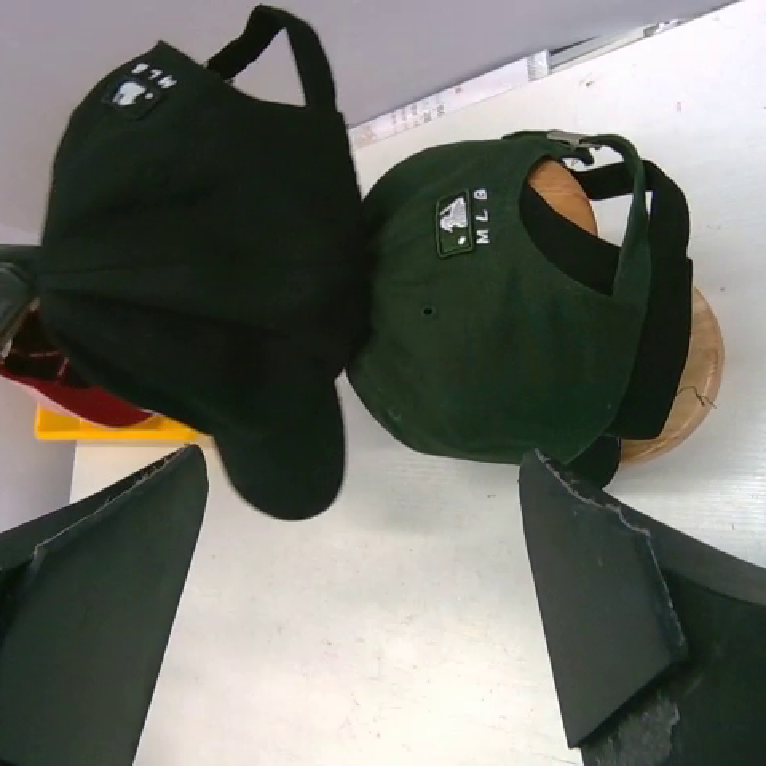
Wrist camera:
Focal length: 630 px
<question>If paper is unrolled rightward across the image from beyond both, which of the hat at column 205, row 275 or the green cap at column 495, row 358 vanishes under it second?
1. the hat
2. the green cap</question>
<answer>2. the green cap</answer>
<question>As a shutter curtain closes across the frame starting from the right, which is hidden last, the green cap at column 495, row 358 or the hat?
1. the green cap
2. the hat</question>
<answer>2. the hat</answer>
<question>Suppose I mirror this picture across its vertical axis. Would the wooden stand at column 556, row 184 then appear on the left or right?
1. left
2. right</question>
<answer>1. left</answer>
